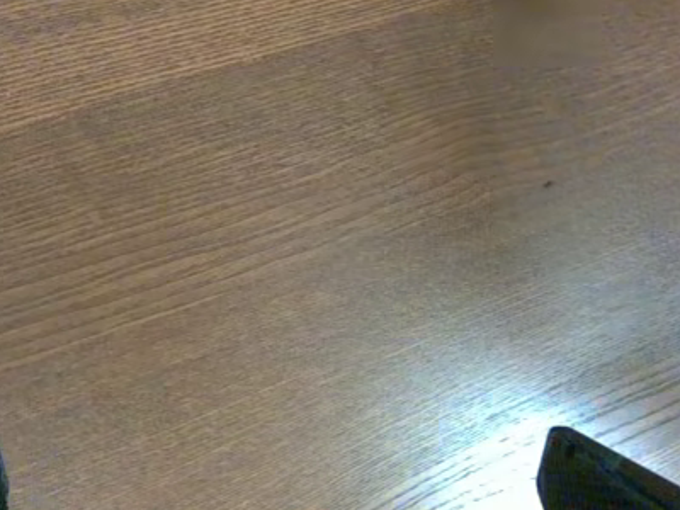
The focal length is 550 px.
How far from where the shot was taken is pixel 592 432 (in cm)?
33.6

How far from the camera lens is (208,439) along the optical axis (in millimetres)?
262

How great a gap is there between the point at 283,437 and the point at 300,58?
0.627 feet

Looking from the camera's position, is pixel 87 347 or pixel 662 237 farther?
pixel 662 237

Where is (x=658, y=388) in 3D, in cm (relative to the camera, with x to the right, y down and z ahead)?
(19.0, 8.1, 35.2)

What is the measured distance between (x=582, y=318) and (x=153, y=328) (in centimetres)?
24.1

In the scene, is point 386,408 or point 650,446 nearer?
point 386,408

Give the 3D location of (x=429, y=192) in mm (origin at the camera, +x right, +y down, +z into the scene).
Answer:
(46, -33, 302)

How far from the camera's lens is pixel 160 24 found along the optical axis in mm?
256

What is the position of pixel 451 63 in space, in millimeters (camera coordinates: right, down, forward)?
(59, -103, 307)

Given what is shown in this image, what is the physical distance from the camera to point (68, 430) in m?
0.24

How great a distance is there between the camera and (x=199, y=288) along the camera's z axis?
262 mm

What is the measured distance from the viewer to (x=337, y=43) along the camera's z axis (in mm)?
286

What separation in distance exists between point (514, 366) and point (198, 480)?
18.1 centimetres

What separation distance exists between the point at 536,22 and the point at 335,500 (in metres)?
0.28

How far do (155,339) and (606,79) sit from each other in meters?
0.29

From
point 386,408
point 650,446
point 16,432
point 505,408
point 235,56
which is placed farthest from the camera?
point 650,446

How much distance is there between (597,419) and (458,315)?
0.11 m

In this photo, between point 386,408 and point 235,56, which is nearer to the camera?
point 235,56

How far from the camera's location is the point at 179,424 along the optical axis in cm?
25.8

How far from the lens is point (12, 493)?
0.23m

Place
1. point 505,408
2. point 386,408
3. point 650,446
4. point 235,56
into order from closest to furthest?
point 235,56, point 386,408, point 505,408, point 650,446

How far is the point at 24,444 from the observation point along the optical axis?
235 mm
